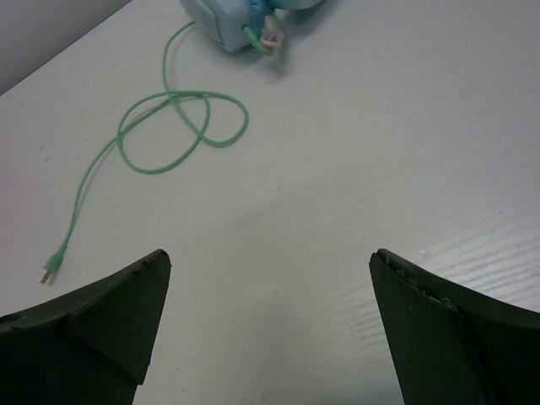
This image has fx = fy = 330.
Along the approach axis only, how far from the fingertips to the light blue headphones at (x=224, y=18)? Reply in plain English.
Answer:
For the fingertips to be even with the light blue headphones at (x=224, y=18), the arm must advance 0.222 metres.
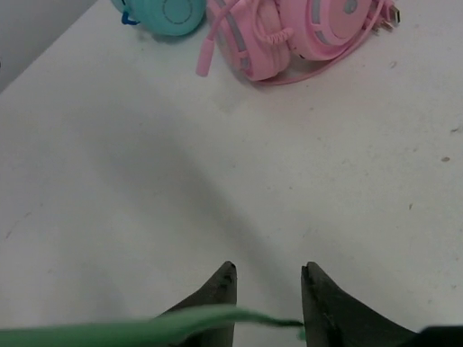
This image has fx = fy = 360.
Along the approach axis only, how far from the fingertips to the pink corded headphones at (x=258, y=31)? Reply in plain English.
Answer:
For the fingertips to be even with the pink corded headphones at (x=258, y=31), the arm must advance 0.219 metres.
